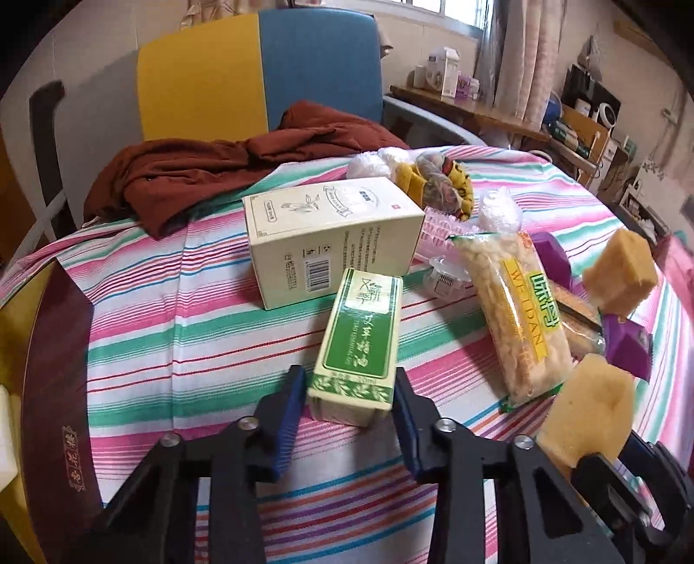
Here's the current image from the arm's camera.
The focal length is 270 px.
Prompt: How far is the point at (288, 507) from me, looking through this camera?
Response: approximately 87 mm

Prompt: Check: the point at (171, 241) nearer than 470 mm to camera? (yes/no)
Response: yes

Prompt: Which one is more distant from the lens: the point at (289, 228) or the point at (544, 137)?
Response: the point at (544, 137)

